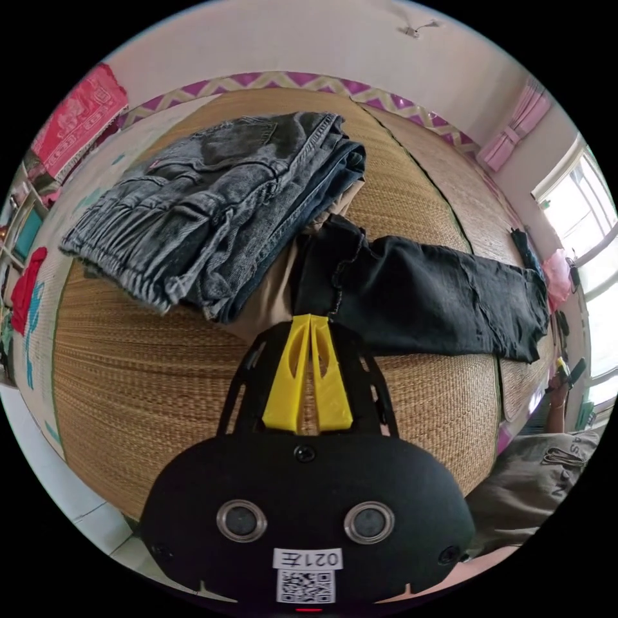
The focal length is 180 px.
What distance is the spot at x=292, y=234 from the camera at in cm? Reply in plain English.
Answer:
Judging by eye, the spot at x=292, y=234 is 20.4 centimetres from the camera.
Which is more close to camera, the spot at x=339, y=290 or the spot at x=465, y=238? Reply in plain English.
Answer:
Measured from the camera, the closer of the spot at x=339, y=290 and the spot at x=465, y=238 is the spot at x=339, y=290.
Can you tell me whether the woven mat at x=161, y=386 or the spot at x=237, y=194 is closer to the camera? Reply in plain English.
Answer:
From the camera's viewpoint, the closer of the woven mat at x=161, y=386 and the spot at x=237, y=194 is the spot at x=237, y=194.
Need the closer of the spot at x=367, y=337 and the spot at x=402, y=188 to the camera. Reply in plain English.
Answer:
Checking the spot at x=367, y=337 against the spot at x=402, y=188, the one with less depth is the spot at x=367, y=337.
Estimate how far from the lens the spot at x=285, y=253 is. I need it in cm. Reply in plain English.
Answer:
In this image, the depth of the spot at x=285, y=253 is roughly 20.6 centimetres.
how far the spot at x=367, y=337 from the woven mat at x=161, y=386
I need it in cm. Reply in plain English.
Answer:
The real-world distance between the spot at x=367, y=337 and the woven mat at x=161, y=386 is approximately 27.8 centimetres.
